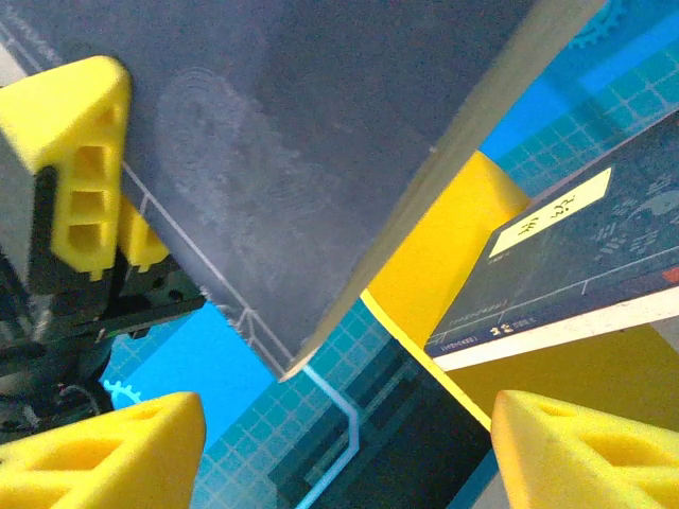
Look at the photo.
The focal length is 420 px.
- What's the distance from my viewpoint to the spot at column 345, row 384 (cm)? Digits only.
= 79.3
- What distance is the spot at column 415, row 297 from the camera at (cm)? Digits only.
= 28.3
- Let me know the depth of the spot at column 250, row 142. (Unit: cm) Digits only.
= 9.5
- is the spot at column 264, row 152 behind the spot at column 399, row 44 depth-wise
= yes
